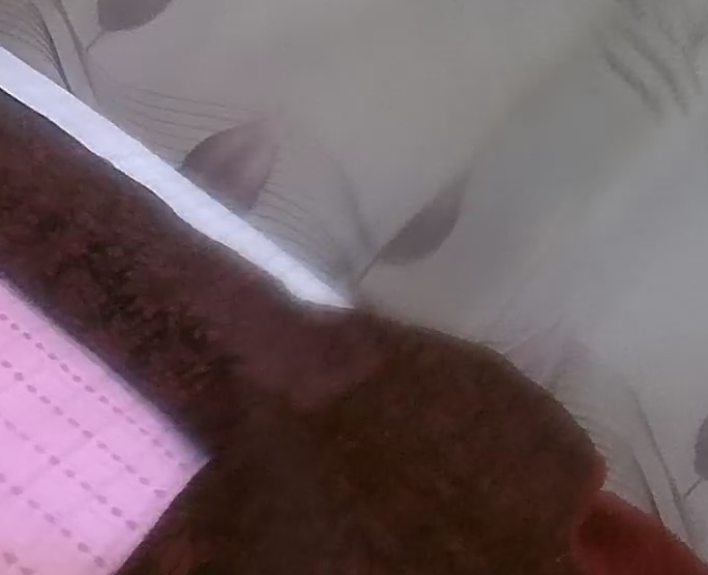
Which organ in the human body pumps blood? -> The heart
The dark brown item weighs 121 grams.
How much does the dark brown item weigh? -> 121 grams
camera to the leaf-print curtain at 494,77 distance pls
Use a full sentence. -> The camera is separated from the leaf-print curtain at 494,77 by 461 mm.
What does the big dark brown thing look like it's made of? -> It looks like a soft, fuzzy material, perhaps plush.
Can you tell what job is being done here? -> No clear task is visible, just a close view of a dark brown item against a patterned background.
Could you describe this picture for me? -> A dark brown fuzzy-looking shape with a white strip along its edge, a pink dotted patch at the left and a bit of red at the lower right lies in front of a greyish leaf-patterned surface.
